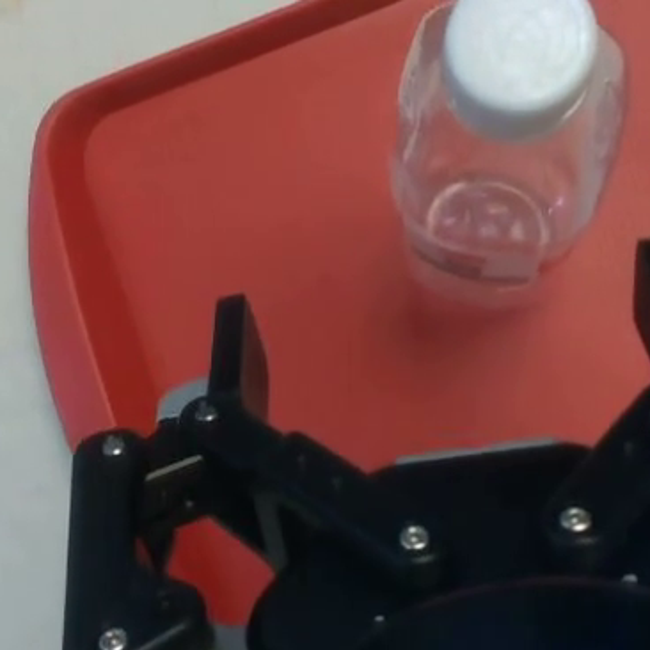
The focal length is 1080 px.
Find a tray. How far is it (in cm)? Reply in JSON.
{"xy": [151, 196], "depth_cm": 47.0}
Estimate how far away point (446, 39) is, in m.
0.23
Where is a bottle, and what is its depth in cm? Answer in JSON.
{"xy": [507, 158], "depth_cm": 25.9}
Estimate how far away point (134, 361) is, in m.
0.46
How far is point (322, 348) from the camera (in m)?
0.46
